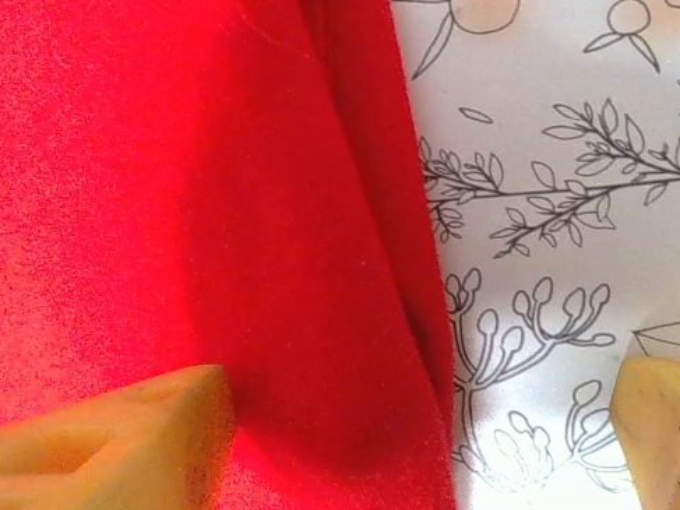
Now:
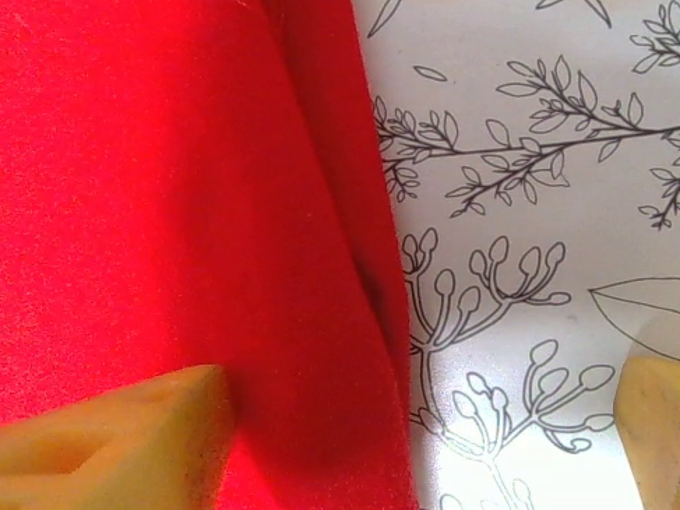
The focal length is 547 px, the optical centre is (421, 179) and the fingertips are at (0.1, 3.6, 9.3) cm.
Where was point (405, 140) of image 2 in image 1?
[449, 181]
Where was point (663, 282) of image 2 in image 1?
out of view
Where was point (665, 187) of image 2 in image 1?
out of view
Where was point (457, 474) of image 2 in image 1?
[496, 509]
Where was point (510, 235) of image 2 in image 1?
[554, 276]
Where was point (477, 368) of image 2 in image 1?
[519, 407]
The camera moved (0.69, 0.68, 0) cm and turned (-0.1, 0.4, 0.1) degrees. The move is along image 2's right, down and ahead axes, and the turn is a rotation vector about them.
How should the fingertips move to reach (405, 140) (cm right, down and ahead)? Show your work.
Match in image 1: (449, 181)
Lens distortion: small
Without the rotation = (449, 181) rotated by (0.1, -0.4, -0.1) degrees = (445, 180)
Parallax in x = 445 - 405 = 40 px
Pixels from centre = 445 - 421 = 24 px
Depth = (focal length * move right - pixels from centre * move ahead) / parallax = (547 * 0.69 - 24 * 0) / 40 = (377.43 - 0) / 40 = 377.43 / 40 = 9.4 cm
Right of the camera = (x - centre x) * depth / focal length = (405 - 421) * 9.4 / 547 = -0.3 cm
Down from the camera = (y - centre y) * depth / focal length = (140 - 179) * 9.4 / 547 = -0.7 cm
From the fingertips = (right, down, depth) - fingertips = (-0.3, -0.7, 9.4) - (0.1, 3.6, 9.3) = (-0.4, -4.3, 0.1) cm
Would closing now pinch that exact spot? no
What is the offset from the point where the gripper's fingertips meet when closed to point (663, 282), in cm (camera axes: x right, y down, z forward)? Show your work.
Match in image 1: out of view, so can't triangulate
Depth ≈ 8.9 cm
Right of the camera = (x - centre x) * depth / focal length = (663 - 421) * 8.9 / 547 = 3.9 cm
Down from the camera = (y - centre y) * depth / focal length = (282 - 179) * 8.9 / 547 = 1.7 cm
From the fingertips = (right, down, depth) - fingertips = (3.9, 1.7, 8.9) - (0.1, 3.6, 9.3) = (3.8, -1.9, -0.4) cm
Would closing now pinch that exact spot? maybe
